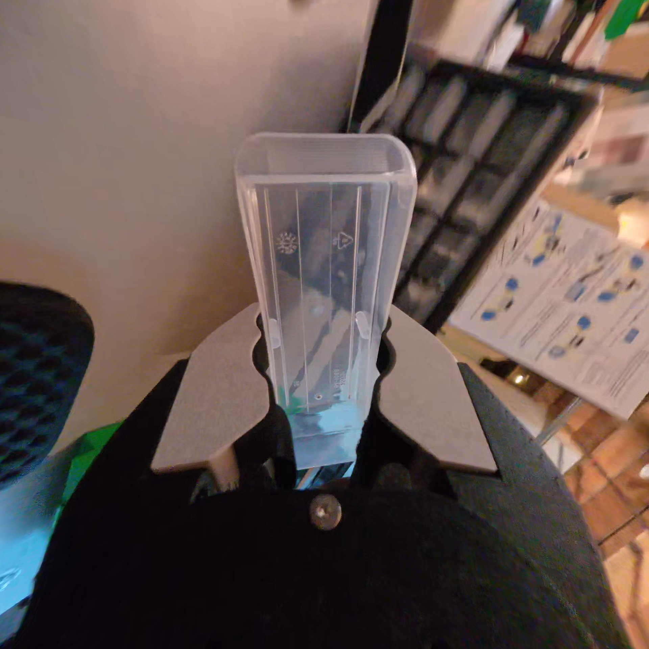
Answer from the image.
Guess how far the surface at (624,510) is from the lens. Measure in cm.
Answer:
288.1 centimeters.
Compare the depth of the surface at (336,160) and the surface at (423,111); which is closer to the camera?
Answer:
The surface at (336,160).
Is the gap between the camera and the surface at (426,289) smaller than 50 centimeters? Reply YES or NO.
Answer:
YES.
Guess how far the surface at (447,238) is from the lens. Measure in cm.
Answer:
27.7 centimeters.
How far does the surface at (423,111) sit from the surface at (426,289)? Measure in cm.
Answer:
18.4 centimeters.
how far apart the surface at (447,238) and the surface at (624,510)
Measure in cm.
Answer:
450.5 centimeters.
